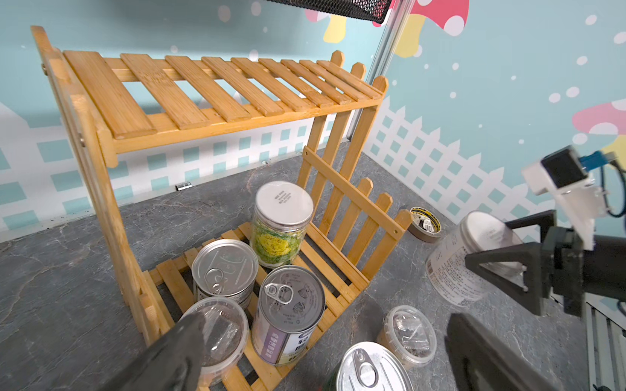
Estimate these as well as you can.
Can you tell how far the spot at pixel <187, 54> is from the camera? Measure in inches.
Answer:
15.8
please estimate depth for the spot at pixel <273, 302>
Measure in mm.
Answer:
278
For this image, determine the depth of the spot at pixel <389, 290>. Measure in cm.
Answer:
45.5
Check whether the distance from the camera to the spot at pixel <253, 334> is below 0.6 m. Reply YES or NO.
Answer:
YES.
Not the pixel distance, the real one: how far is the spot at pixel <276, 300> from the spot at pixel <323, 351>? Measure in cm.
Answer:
13.2
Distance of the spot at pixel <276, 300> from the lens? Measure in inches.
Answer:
11.0
